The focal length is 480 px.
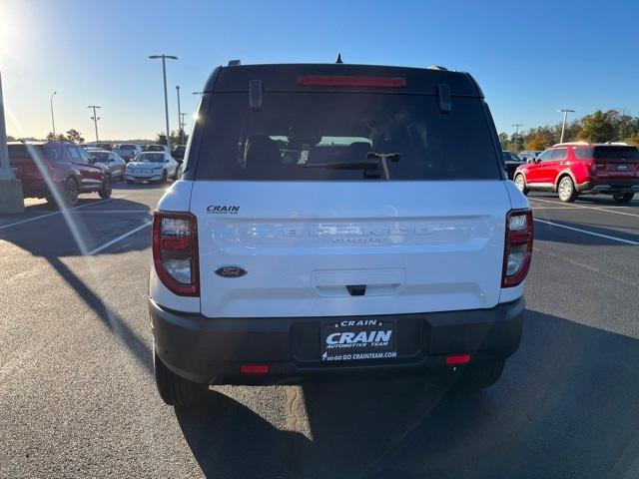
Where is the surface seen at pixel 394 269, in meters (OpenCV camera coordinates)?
(0.37, 0.15, 2.35)

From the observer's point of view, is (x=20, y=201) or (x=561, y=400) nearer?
(x=561, y=400)

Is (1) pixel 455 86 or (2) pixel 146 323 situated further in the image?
(2) pixel 146 323

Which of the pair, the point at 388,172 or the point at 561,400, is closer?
the point at 388,172

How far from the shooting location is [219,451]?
104 inches

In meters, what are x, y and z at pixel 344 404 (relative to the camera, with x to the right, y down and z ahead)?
(0.17, 1.08, 3.16)

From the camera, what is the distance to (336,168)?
2410 millimetres

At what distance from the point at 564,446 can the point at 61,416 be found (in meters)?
2.96

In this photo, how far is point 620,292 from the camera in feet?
18.4

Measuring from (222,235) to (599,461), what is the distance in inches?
90.5

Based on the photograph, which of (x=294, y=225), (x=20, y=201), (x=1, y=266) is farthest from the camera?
(x=20, y=201)

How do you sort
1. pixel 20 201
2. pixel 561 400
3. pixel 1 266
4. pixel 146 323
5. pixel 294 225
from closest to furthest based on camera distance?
pixel 294 225, pixel 561 400, pixel 146 323, pixel 1 266, pixel 20 201

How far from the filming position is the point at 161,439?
273 cm

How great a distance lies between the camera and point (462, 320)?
7.96ft

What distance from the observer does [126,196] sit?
17.6 metres

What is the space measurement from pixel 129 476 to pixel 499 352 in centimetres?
199

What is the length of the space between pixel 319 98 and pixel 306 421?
190cm

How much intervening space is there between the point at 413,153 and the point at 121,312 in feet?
11.7

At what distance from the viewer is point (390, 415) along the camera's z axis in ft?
9.91

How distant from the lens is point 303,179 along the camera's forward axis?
7.78 ft

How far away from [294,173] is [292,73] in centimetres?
60

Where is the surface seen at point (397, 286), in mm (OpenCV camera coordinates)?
(385, 233, 2375)

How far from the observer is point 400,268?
2357 millimetres
